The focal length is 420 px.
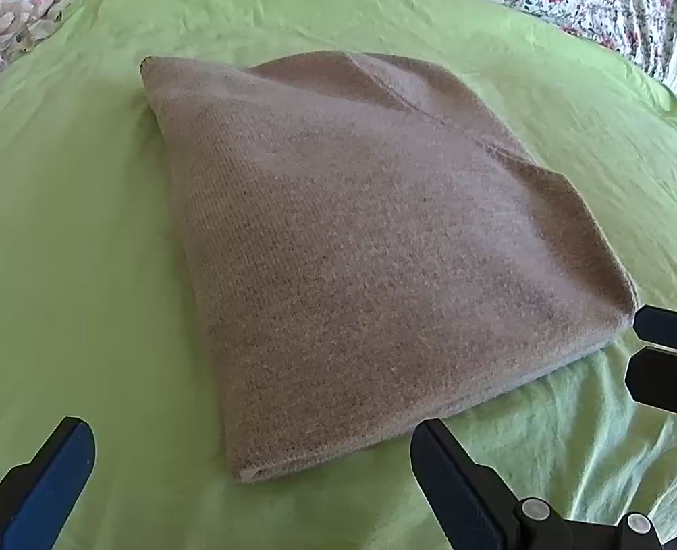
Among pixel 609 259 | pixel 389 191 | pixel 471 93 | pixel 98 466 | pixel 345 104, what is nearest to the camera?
pixel 98 466

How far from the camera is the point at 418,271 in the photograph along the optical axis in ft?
0.54

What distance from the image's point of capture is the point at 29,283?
0.553 ft

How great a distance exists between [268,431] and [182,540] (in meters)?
0.05

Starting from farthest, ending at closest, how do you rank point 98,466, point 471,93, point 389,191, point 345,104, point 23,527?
1. point 471,93
2. point 345,104
3. point 389,191
4. point 98,466
5. point 23,527

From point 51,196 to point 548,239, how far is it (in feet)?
0.96

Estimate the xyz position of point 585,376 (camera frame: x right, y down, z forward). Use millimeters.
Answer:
(147, 54, 207)

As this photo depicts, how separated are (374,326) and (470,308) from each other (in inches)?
1.74

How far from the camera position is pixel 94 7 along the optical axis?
39.7cm

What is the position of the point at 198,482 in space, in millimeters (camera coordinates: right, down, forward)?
(-50, 78, 135)

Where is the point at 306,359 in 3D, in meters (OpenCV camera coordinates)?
(-0.011, 0.029, 0.143)

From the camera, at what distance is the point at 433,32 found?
20.49 inches

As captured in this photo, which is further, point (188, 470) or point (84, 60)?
point (84, 60)

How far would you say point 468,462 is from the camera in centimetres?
9.4

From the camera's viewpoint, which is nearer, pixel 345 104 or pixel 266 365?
pixel 266 365

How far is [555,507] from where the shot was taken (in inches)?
6.30

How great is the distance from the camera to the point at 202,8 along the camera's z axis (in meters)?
0.44

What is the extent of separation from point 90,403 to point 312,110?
19.0cm

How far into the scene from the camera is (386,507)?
5.69 inches

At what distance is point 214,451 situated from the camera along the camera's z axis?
0.470 feet

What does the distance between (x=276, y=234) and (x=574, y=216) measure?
17.9 cm

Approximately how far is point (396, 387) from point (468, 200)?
0.10 m
